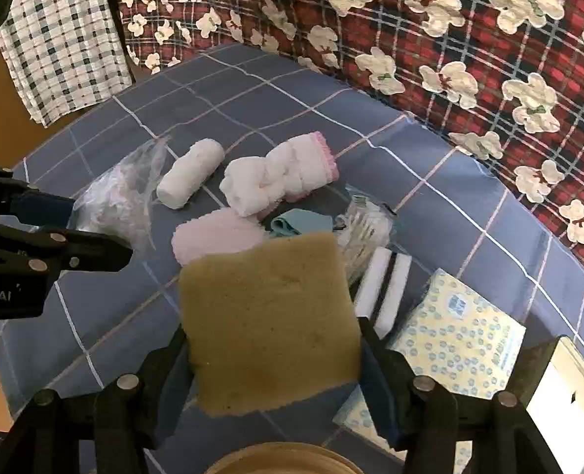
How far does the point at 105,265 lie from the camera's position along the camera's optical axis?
4.91 inches

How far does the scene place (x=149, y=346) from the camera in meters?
0.212

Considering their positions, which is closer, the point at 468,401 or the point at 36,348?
the point at 468,401

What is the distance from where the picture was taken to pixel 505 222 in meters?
0.293

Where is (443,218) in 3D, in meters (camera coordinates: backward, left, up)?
(-0.291, -0.160, 0.021)

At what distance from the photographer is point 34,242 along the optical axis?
8.2cm

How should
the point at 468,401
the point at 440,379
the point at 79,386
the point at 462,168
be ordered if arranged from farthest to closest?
the point at 462,168, the point at 79,386, the point at 440,379, the point at 468,401

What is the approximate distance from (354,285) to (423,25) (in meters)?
0.291

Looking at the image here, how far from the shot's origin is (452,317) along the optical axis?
179 mm

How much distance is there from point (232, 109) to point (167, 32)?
50.6 centimetres

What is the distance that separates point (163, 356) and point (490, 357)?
0.197m

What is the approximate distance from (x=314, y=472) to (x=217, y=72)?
1.707 ft

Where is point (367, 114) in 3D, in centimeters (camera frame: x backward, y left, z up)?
(-37.5, -10.3, 16.5)

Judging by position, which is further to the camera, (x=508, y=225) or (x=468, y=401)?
(x=508, y=225)

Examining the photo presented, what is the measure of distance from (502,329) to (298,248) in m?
0.174

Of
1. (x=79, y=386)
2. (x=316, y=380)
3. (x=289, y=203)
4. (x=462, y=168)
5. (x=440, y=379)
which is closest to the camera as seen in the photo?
(x=316, y=380)

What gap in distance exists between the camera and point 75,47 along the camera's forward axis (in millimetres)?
605

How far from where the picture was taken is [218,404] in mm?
90

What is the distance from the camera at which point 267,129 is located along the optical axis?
1.143ft

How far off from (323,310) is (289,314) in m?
0.012

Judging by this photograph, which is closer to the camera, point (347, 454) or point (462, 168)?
point (347, 454)

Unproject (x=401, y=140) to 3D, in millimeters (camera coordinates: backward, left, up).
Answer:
(-350, -139, 121)

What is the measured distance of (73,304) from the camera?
8.79 inches
